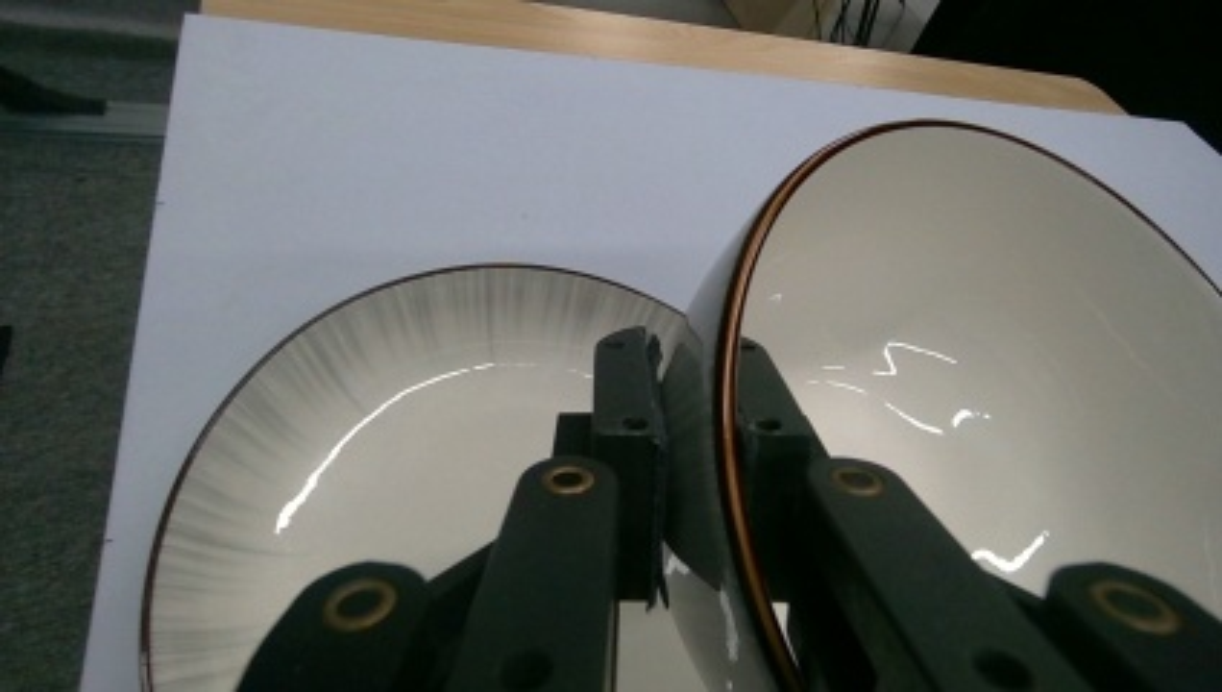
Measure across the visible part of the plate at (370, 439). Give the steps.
True size ≈ 15.5 cm
Opposite edges: (147, 583), (632, 292)
Size in the image = √((632 − 147)² + (583 − 292)²) = 566 px
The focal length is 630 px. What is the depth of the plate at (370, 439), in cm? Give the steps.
Distance = focal length × true size ÷ size in the image = 630 × 15.5 ÷ 566 = 17.3 cm
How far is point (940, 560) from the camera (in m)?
0.06
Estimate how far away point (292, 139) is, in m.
0.26
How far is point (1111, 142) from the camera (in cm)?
50.9
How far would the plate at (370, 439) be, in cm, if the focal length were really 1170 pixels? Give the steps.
Distance = focal length × true size ÷ size in the image = 1170 × 15.5 ÷ 566 = 32.0 cm
